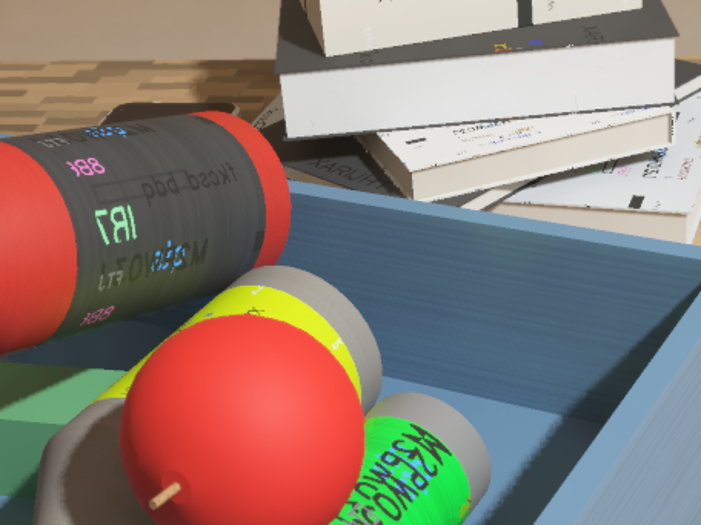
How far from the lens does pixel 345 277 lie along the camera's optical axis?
59.8 cm

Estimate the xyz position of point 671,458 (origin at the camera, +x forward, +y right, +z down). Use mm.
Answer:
(473, 93, 57)

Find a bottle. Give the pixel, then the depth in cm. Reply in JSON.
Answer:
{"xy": [40, 237], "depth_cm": 47.6}

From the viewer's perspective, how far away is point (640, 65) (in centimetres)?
69.9

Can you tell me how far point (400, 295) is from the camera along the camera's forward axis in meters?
0.589

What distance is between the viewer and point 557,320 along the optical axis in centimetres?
55.9

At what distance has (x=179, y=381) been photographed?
16.53 inches

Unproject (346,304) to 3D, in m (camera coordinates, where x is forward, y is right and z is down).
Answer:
(0.547, -0.001, 0.014)

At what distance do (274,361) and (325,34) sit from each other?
1.004 ft

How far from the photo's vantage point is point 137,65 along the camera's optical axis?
3.071ft

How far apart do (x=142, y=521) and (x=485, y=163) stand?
0.274m

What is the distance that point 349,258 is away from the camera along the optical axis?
1.945 ft

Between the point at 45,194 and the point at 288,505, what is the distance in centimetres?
12.9

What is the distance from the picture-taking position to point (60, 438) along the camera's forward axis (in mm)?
488
